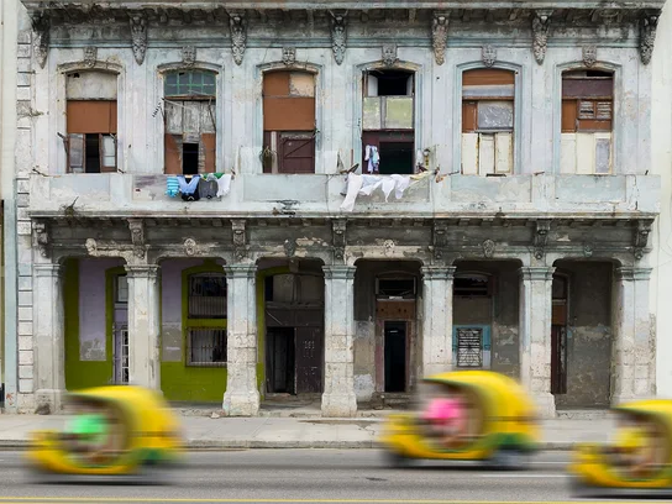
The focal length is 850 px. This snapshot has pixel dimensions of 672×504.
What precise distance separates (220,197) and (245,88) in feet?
9.31

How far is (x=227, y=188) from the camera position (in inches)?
814

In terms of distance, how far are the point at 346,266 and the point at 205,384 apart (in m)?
5.59

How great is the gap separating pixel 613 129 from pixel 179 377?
43.2 feet

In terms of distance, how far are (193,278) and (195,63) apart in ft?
19.5

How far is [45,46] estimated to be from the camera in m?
21.3

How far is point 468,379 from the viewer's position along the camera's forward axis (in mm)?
8448

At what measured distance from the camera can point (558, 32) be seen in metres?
21.0

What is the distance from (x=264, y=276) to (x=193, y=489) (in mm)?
12141

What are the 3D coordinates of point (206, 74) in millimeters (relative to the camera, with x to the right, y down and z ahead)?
(-3270, -4490, 21428)

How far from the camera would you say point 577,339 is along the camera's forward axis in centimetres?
2315

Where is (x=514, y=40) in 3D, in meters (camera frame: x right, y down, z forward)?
(4.42, -5.24, 21.04)

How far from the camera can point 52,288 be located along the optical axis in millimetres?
21423

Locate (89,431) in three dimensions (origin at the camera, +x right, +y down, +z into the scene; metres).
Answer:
(-2.58, 1.88, 8.83)

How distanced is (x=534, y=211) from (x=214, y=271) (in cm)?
875

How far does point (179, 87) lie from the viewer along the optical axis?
21.5m

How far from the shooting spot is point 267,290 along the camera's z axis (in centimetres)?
2380

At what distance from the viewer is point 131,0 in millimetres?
20639
